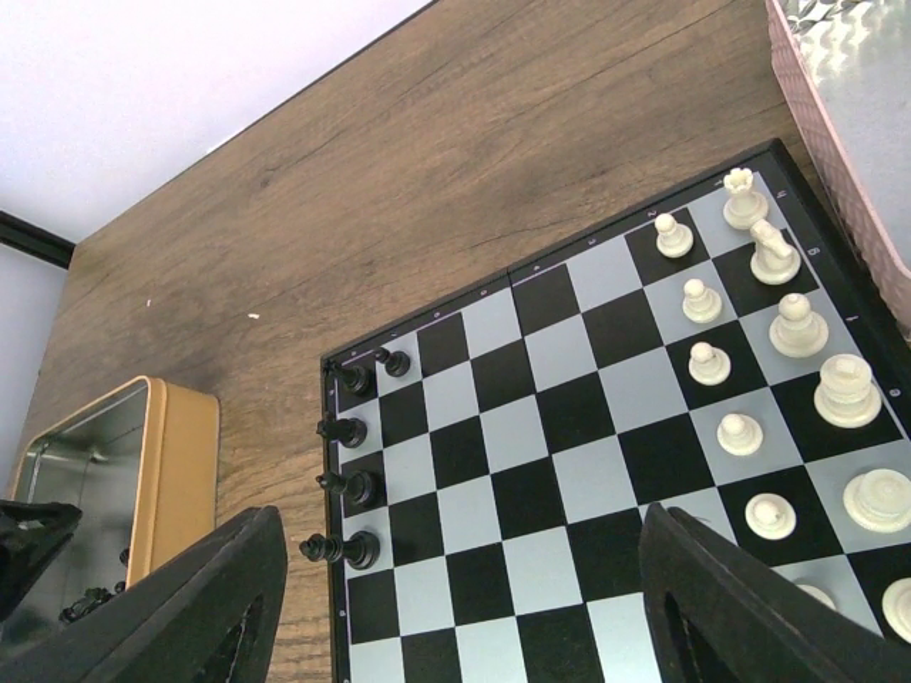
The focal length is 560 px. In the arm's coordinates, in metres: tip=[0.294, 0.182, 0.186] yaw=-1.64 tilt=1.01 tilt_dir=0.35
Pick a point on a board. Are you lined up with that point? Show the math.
Board: pixel (548, 413)
Going straight down, the gripper lands at: (677, 577)
Error right in the picture ≈ -0.048 m
Error up in the picture ≈ 0.074 m
Picture right, in the arm's axes = (cos(yaw), sin(yaw)) = (cos(-1.64), sin(-1.64)) = (-0.069, -0.998)
Picture up, in the arm's axes = (-sin(yaw), cos(yaw)) = (0.998, -0.069)
Move = error right × picture right + error up × picture up = -0.048 × (-0.069, -0.998) + 0.074 × (0.998, -0.069) = (0.077, 0.043) m
New position = tip + move = (0.294, 0.182) + (0.077, 0.043) = (0.371, 0.225) m
Distance to move = √(0.077² + 0.043²) = 0.088 m
Lined up (within 0.02 m)? 0.088 ≥ 0.02, so no
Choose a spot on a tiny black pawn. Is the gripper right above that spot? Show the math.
Tiny black pawn: pixel (396, 362)
Going straight down, the gripper lands at: (677, 577)
Error right in the picture ≈ -0.133 m
Error up in the picture ≈ 0.115 m
Picture right, in the arm's axes = (cos(yaw), sin(yaw)) = (cos(-1.64), sin(-1.64)) = (-0.069, -0.998)
Picture up, in the arm's axes = (-sin(yaw), cos(yaw)) = (0.998, -0.069)
Move = error right × picture right + error up × picture up = -0.133 × (-0.069, -0.998) + 0.115 × (0.998, -0.069) = (0.124, 0.125) m
New position = tip + move = (0.294, 0.182) + (0.124, 0.125) = (0.418, 0.307) m
Distance to move = √(0.124² + 0.125²) = 0.176 m
Lined up (within 0.02 m)? 0.176 ≥ 0.02, so no
